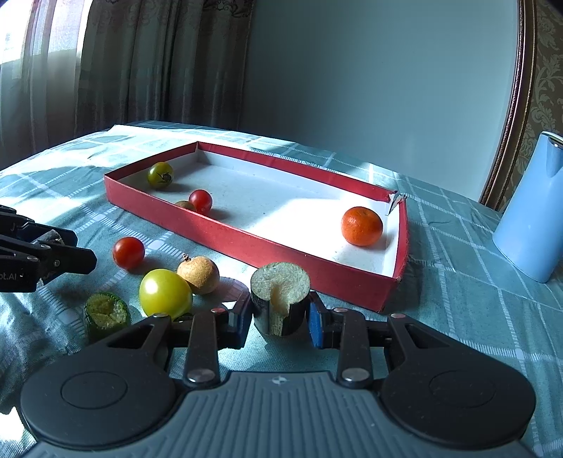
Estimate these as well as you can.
What is the distance between the camera and pixel (447, 188)? Tell me briefly. -> 878 mm from the camera.
Depth reading at pixel (435, 184)? Answer in a sentence. -> I'd estimate 902 mm.
Does the camera see pixel (278, 136) at a greater distance than pixel (489, 304)? -> yes
Tell me how far it is between pixel (435, 184) and pixel (307, 328). Tell me briefly. -> About 990 mm.
